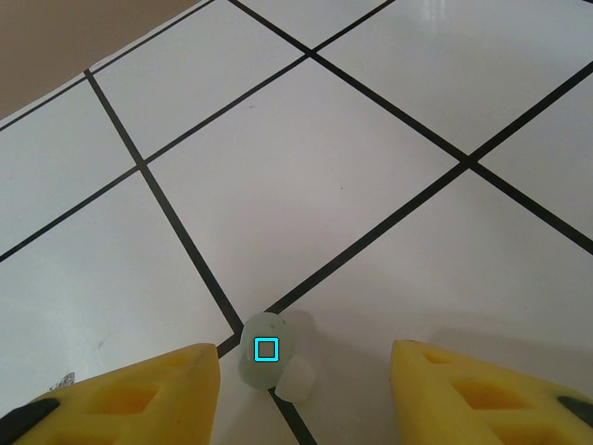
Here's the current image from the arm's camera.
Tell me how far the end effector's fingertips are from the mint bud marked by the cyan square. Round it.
about 2 cm
